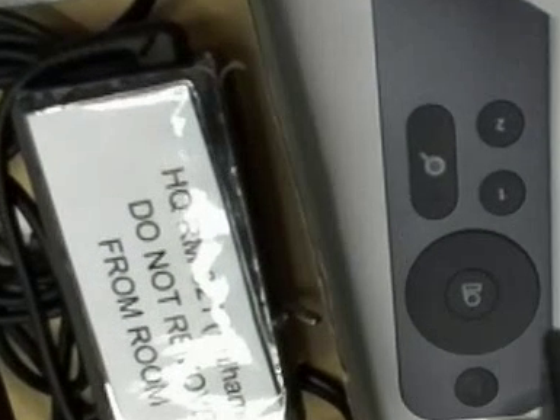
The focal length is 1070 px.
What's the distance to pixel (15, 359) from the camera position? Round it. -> 31cm
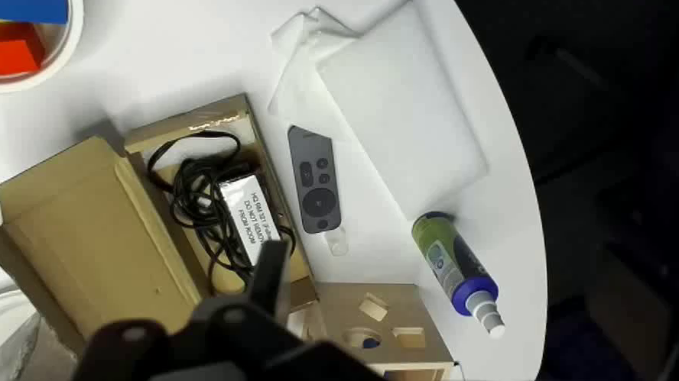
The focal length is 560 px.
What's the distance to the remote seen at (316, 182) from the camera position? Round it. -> 63cm
